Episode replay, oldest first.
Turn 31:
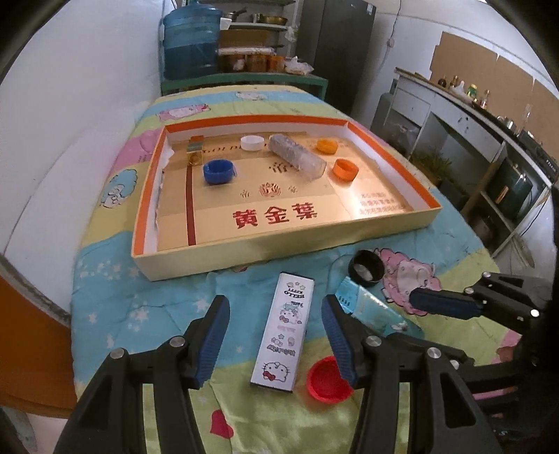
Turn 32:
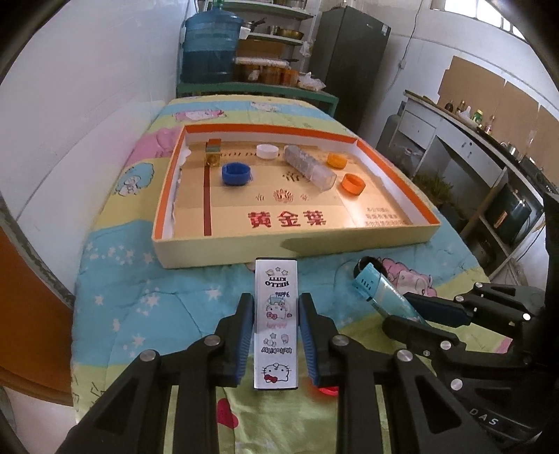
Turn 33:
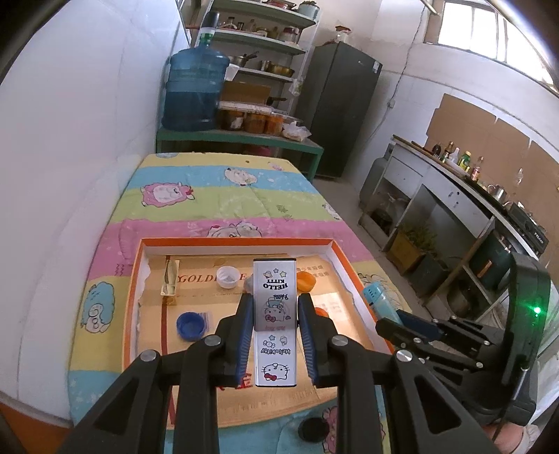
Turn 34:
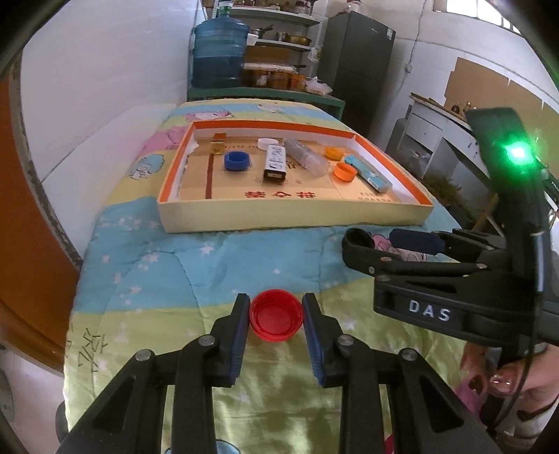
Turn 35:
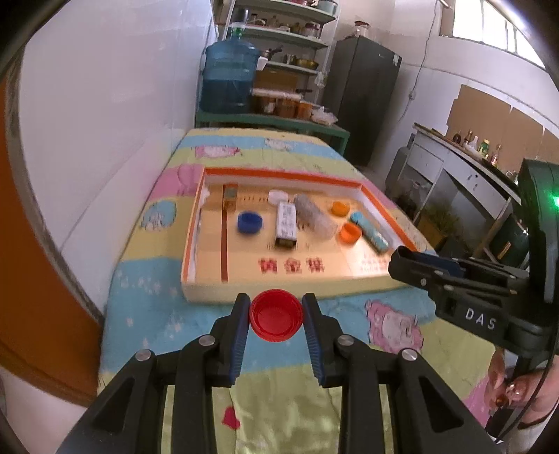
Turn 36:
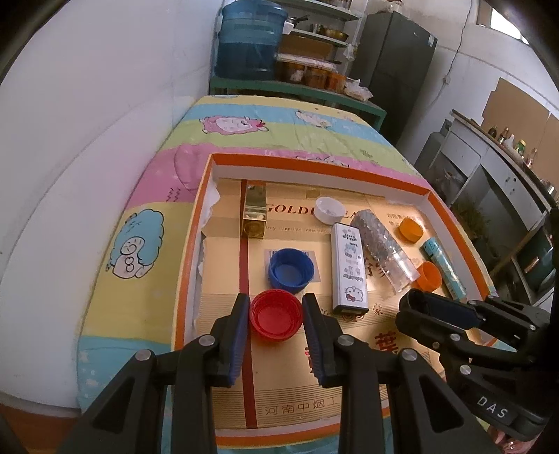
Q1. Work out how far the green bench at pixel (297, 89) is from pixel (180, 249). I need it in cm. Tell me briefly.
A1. It's about 85.7 centimeters.

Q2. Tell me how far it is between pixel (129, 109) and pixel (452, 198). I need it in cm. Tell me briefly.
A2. 159.2 centimeters or so.

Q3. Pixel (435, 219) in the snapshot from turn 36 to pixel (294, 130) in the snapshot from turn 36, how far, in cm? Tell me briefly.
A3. Straight line: 28.0 centimeters.

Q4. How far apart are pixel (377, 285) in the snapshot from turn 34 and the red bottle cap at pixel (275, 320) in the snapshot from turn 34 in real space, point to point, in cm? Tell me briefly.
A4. Straight line: 6.0 centimeters.

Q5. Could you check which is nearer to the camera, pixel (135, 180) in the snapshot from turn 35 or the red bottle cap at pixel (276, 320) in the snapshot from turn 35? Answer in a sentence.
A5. Pretty sure it's the red bottle cap at pixel (276, 320) in the snapshot from turn 35.

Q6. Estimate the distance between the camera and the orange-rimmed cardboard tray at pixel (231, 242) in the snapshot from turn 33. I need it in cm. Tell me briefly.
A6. I'd estimate 29.7 centimeters.

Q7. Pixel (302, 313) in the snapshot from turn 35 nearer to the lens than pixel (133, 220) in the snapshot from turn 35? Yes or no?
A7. yes

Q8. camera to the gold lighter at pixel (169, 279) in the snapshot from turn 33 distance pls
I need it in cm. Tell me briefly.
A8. Its depth is about 24.5 centimeters.

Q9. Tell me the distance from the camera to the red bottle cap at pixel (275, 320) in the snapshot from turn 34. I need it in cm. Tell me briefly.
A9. 11.9 centimeters from the camera.

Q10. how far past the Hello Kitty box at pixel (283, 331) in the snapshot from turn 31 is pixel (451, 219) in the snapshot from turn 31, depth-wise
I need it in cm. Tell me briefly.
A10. Around 11.7 centimeters deeper.

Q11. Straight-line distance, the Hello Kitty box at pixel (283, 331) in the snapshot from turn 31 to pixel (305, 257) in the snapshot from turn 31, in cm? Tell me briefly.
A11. Around 6.3 centimeters, point to point.

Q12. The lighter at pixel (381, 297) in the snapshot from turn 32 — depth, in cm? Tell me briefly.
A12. Roughly 13.2 centimeters.

